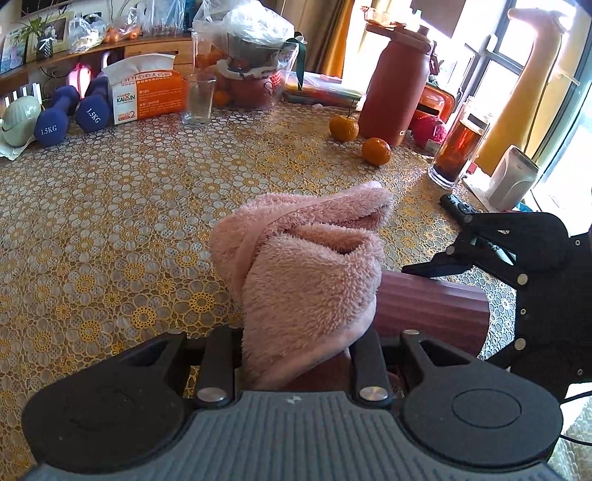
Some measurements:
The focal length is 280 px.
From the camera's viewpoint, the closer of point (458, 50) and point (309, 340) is point (309, 340).
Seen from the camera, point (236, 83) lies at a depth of 0.436 metres.
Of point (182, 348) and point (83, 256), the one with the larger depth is point (83, 256).
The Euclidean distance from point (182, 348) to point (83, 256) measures 0.196 metres.
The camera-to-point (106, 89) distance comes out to 0.344 metres.
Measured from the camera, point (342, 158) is 0.419 metres away.
